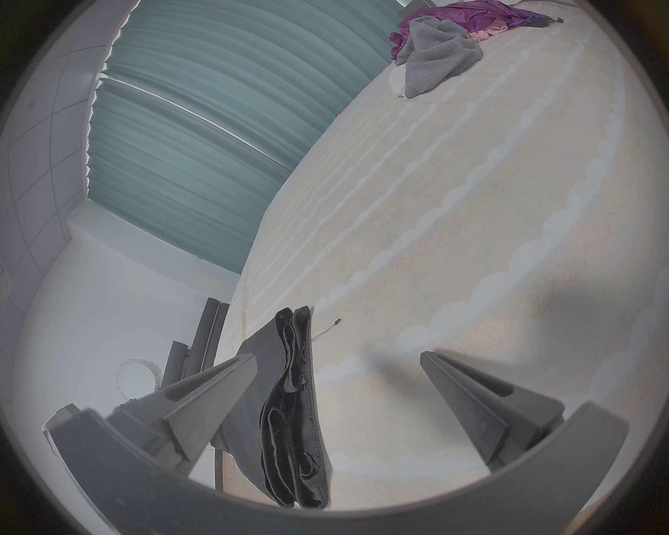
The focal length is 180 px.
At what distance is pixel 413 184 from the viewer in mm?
163

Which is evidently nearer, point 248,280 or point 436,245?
point 436,245

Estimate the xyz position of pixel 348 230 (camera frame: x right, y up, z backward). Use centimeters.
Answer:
(1.8, 4.7, -22.4)

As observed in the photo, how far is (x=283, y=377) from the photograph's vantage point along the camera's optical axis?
0.174 metres

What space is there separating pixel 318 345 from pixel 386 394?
0.293 ft

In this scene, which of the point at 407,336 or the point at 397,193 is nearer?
the point at 407,336

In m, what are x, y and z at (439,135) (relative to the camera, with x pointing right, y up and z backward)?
(0.118, 0.149, -0.157)

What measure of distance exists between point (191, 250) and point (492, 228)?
2694 mm

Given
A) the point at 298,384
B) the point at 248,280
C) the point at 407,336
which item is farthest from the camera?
the point at 248,280

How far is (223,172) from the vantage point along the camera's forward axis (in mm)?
1369

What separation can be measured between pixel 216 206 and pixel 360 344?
2.031m

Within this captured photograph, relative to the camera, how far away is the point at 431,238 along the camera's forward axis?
126mm

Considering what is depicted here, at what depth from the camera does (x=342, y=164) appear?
35.9 cm

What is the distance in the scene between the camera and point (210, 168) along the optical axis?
131.1 centimetres

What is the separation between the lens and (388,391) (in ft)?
0.333

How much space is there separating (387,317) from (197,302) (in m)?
2.515

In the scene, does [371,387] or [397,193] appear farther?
[397,193]

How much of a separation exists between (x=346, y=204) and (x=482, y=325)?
228 millimetres

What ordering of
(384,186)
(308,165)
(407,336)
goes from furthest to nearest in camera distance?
1. (308,165)
2. (384,186)
3. (407,336)

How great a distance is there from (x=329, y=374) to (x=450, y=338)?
0.106 meters

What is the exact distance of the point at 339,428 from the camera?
0.111 metres

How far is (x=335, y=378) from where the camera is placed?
13.9 centimetres

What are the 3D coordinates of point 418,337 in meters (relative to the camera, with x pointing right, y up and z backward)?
(0.054, -0.044, -0.104)
